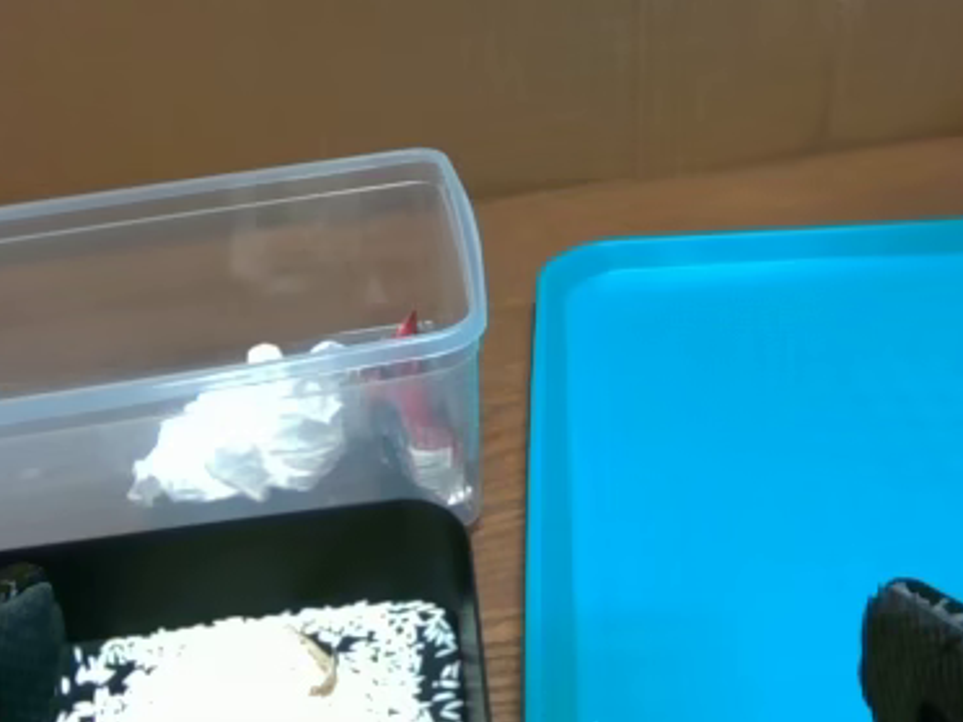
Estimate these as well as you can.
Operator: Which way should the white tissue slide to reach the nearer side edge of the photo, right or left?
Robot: Left
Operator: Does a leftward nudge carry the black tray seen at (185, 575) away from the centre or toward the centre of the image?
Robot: Away from the centre
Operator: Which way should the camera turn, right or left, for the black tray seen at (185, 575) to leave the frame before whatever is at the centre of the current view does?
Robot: Right
